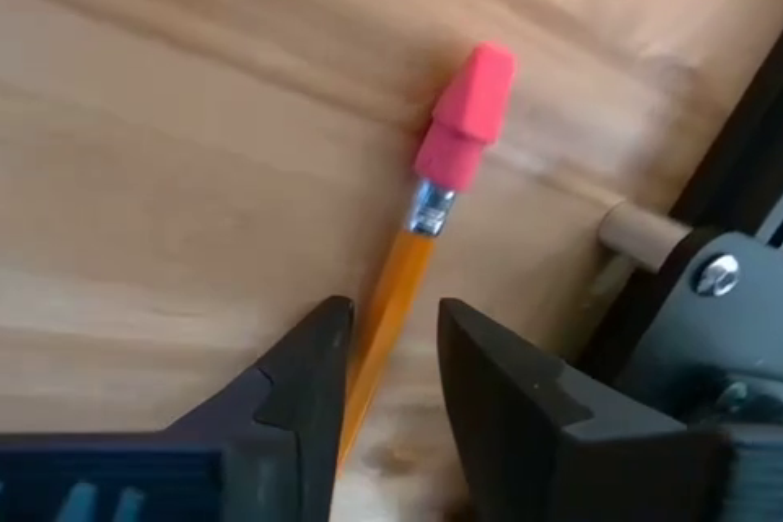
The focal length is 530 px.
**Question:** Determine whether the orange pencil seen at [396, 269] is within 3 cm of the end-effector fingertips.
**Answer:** yes

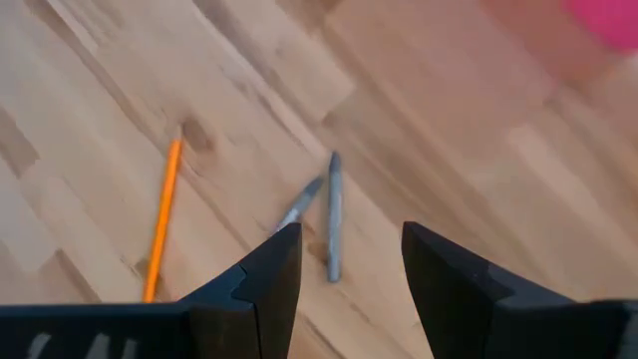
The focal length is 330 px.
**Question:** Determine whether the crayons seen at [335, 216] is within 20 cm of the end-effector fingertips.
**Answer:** yes

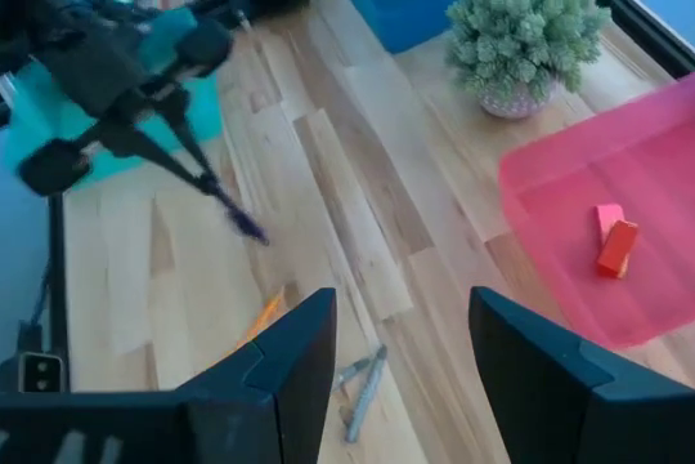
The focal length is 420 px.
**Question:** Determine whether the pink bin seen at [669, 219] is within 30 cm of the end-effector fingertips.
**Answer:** no

